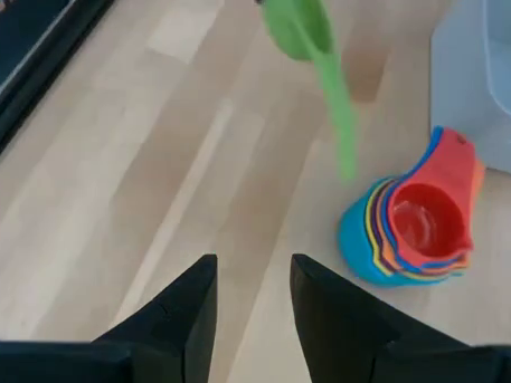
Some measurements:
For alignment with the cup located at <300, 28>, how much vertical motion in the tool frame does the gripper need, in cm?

up by 7.8 centimeters

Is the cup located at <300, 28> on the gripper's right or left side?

right

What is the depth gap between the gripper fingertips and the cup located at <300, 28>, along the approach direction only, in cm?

11.4 centimeters

